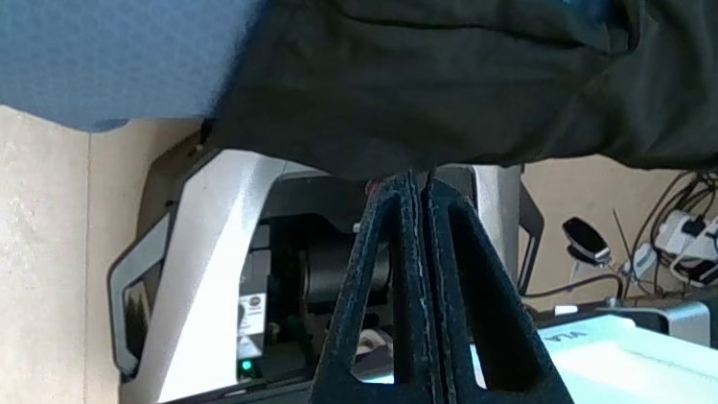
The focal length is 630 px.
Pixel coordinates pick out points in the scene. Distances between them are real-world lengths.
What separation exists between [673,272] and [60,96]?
4.572ft

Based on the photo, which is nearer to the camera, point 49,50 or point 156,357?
point 49,50

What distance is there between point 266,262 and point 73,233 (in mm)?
324

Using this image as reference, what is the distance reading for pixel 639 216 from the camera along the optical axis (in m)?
1.306

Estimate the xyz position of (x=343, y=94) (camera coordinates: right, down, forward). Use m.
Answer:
(-0.008, -0.054, 0.312)

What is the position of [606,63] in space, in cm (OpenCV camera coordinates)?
(13.3, -7.4, 33.3)

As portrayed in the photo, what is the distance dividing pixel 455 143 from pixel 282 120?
0.112 meters

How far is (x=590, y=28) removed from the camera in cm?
31.7

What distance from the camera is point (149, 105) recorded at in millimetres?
318

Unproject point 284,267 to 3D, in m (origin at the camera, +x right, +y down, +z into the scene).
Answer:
(-0.099, 0.086, 0.820)

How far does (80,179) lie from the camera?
88.4 centimetres

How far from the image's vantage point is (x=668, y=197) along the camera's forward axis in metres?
1.325

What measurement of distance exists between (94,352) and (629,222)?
105.4cm

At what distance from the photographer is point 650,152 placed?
0.437m

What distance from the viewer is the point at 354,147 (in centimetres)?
38.0

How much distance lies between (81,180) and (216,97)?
2.139ft

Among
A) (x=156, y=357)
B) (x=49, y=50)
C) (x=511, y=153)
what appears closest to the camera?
(x=49, y=50)

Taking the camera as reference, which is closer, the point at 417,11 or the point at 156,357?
the point at 417,11

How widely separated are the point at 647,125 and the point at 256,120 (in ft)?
0.820

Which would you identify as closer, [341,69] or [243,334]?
[341,69]

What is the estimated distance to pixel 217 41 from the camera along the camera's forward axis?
0.936 ft

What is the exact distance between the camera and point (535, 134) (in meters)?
0.382

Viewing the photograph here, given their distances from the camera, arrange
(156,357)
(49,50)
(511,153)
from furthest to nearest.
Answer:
(156,357) → (511,153) → (49,50)
